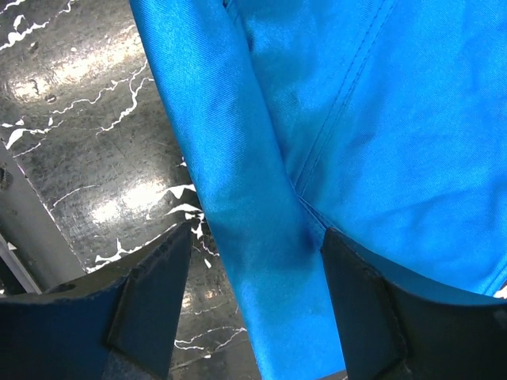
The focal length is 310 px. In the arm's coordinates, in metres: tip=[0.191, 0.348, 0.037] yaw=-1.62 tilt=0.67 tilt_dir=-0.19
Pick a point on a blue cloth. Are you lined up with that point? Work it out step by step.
Blue cloth: pixel (351, 115)
Spot straight below the gripper: (252, 232)
Error right in the picture ≈ 0.054 m
Error up in the picture ≈ 0.055 m
Picture right, in the arm's axes = (cos(yaw), sin(yaw)) = (cos(-1.62), sin(-1.62)) = (-0.049, -0.999)
Picture up, in the arm's axes = (-sin(yaw), cos(yaw)) = (0.999, -0.049)
Move = error right · picture right + error up · picture up = 0.054 · (-0.049, -0.999) + 0.055 · (0.999, -0.049) = (0.052, -0.057) m
Target = tip + move = (0.191, 0.348) + (0.052, -0.057) = (0.243, 0.291) m
Distance to move = √(0.052² + (-0.057)²) = 0.077 m
Lined up (within 0.02 m)? 0.077 ≥ 0.02, so no
